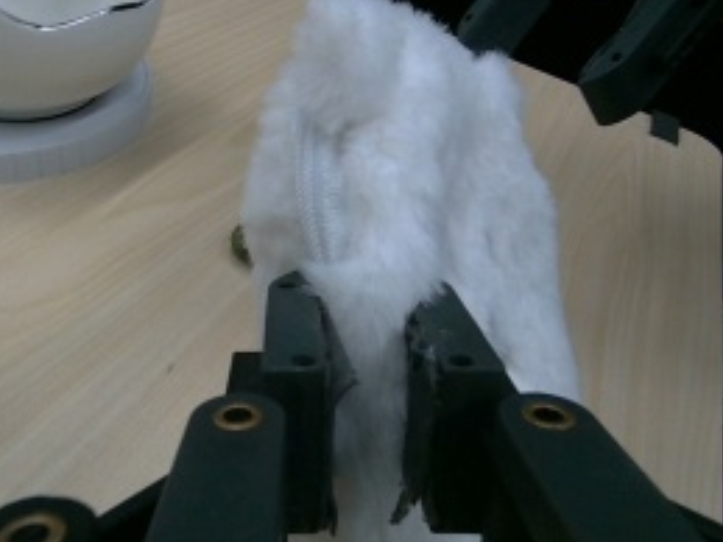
Between the spot at (x=662, y=364) and the white zipper located at (x=316, y=205), the one more in the foreground is the white zipper located at (x=316, y=205).
The fur located at (x=397, y=180) appears at a camera distance of 4.2 in.
Going straight from the fur located at (x=397, y=180) to the white zipper located at (x=316, y=205) covers 0.6 in.
The distance from the camera to the spot at (x=478, y=395) is 3.1 in.
The distance from the camera to the spot at (x=361, y=124) is 4.6 in.
Of the spot at (x=685, y=440) and the spot at (x=188, y=392), the one sitting further away is the spot at (x=685, y=440).
From the viewpoint of this photo, the spot at (x=464, y=277) is 4.9 in away.
The picture puts the spot at (x=113, y=426) at a depth of 7.2 in.
